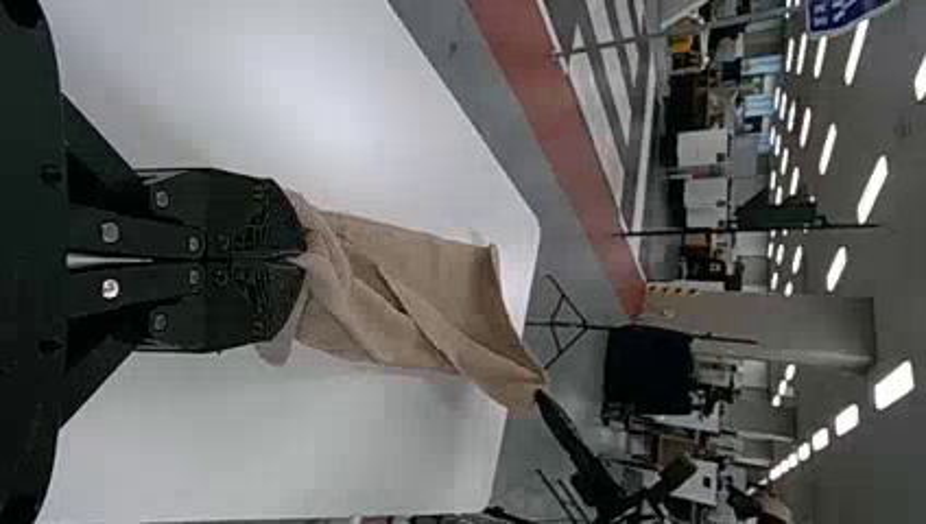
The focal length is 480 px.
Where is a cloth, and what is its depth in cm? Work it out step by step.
Pixel: (400, 306)
Endpoints: (402, 367), (429, 235)
Size in the image = √((429 - 402)² + (367 - 235)²) = 135 px
Physical size ≈ 18.8 cm
Distance from the camera = focal length × physical size / size in the image = 480 × 18.8 / 135 = 66.8 cm
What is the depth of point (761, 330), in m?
5.874
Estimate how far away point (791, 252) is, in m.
8.464
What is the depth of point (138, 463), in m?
0.357
